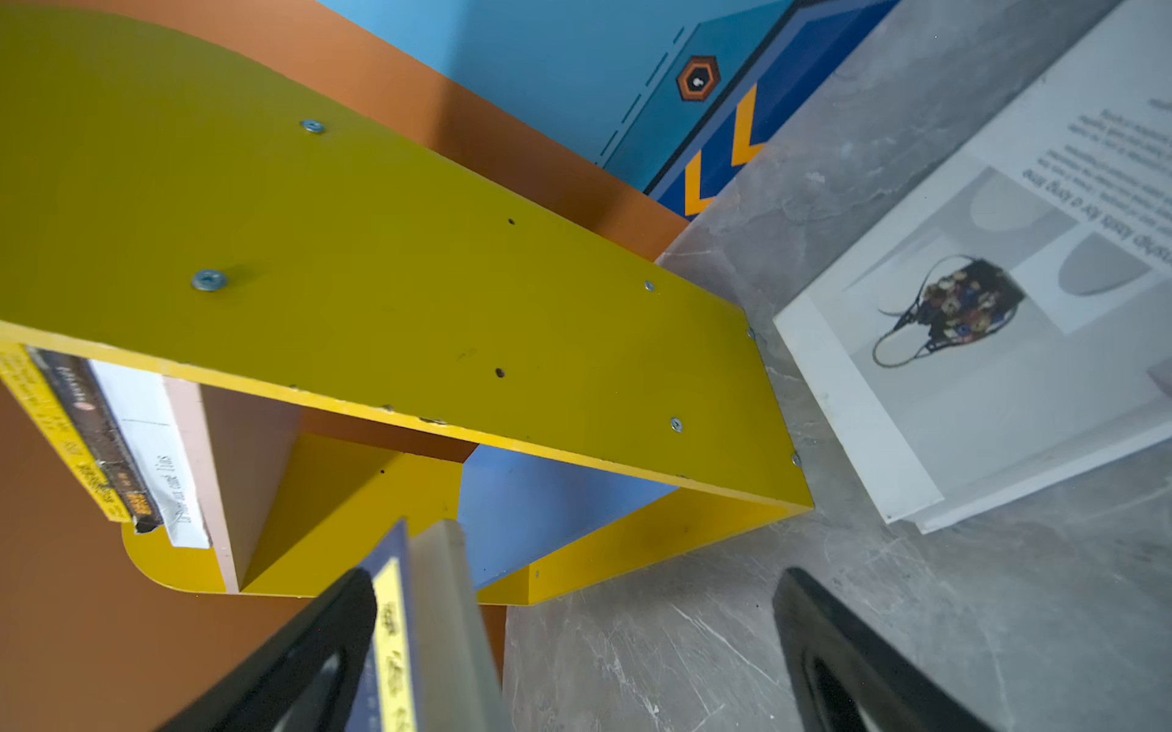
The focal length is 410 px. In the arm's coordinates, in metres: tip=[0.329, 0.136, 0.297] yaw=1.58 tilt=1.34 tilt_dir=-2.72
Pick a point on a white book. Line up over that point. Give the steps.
White book: pixel (978, 339)
Going straight down, the gripper lands at: (1046, 633)
Offset right in the picture ≈ 0.052 m, ignoring height (the point only appears left of the landing spot because of the viewpoint)
Offset up in the picture ≈ 0.127 m
Picture right, in the arm's axes = (cos(yaw), sin(yaw)) = (cos(1.58), sin(1.58)) = (-0.009, 1.000)
Picture up, in the arm's axes = (-sin(yaw), cos(yaw)) = (-1.000, -0.009)
Move = offset right × picture right + offset up × picture up = 0.052 × (-0.009, 1.000) + 0.127 × (-1.000, -0.009) = (-0.127, 0.051) m
Target = tip + move = (0.329, 0.136) + (-0.127, 0.051) = (0.202, 0.187) m
Length of the move = √((-0.127)² + 0.051²) = 0.137 m
Lined up to begin with (within 0.02 m)? 0.137 ≥ 0.02, so no
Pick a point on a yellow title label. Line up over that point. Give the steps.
Yellow title label: pixel (87, 471)
Going straight down, the gripper lands at: (1046, 633)
Offset right in the picture ≈ -0.222 m
Offset up in the picture ≈ 0.072 m
Picture right, in the arm's axes = (cos(yaw), sin(yaw)) = (cos(1.58), sin(1.58)) = (-0.009, 1.000)
Picture up, in the arm's axes = (-sin(yaw), cos(yaw)) = (-1.000, -0.009)
Move = offset right × picture right + offset up × picture up = -0.222 × (-0.009, 1.000) + 0.072 × (-1.000, -0.009) = (-0.070, -0.223) m
Target = tip + move = (0.329, 0.136) + (-0.070, -0.223) = (0.259, -0.087) m
Length of the move = √((-0.070)² + (-0.223)²) = 0.234 m
Lined up to begin with (within 0.02 m)? 0.234 ≥ 0.02, so no
